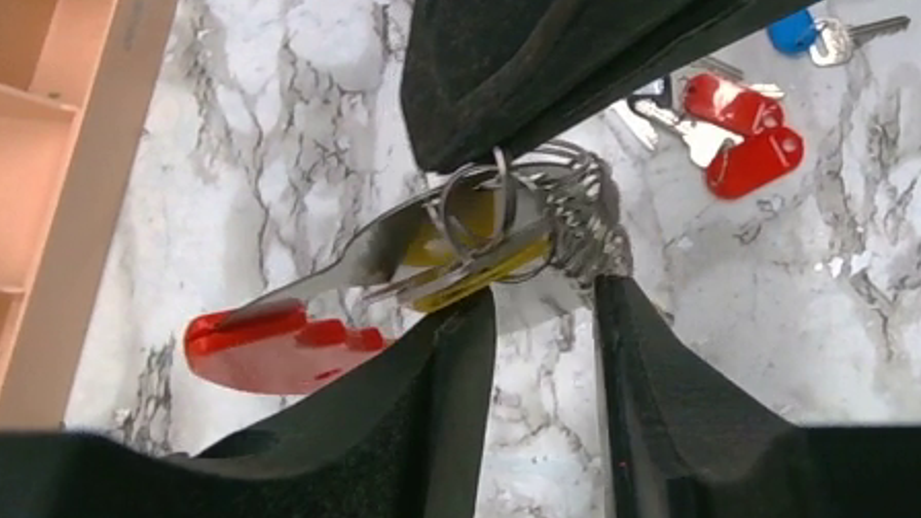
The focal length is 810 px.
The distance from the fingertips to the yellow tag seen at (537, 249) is 2.7 cm.
